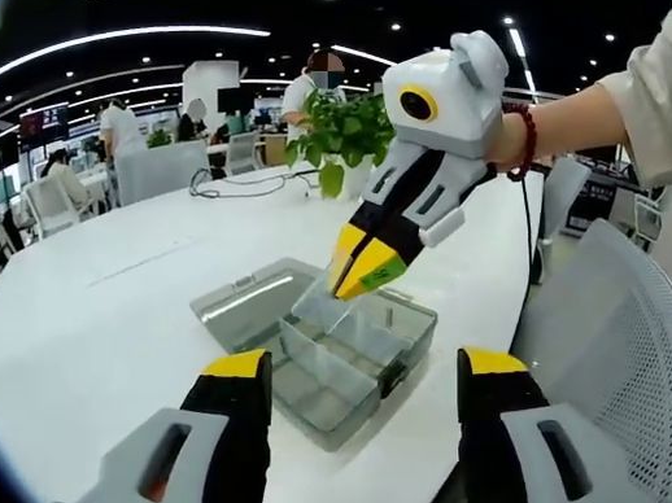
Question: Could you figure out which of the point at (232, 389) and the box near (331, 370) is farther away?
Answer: the box near (331, 370)

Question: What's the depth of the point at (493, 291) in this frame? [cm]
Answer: 34.5 cm

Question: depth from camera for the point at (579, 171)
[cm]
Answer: 80.1 cm

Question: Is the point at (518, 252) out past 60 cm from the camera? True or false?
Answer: false

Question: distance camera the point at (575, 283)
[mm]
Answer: 215 mm

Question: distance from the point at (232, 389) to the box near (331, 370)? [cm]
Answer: 14.4 cm

